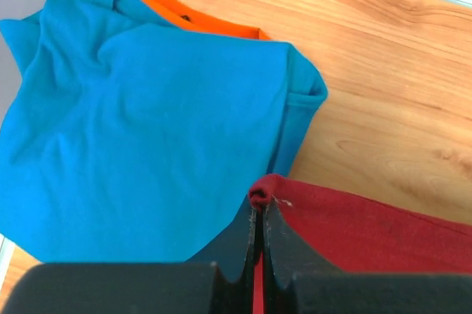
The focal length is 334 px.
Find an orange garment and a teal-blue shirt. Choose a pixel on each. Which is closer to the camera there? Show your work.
Orange garment: pixel (198, 19), depth: about 29.5 cm
Teal-blue shirt: pixel (138, 118), depth: about 24.3 cm
Compare the depths: 24.3 < 29.5
Closer: teal-blue shirt
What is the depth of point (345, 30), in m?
0.294
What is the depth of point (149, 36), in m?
0.244
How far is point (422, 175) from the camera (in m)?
0.285
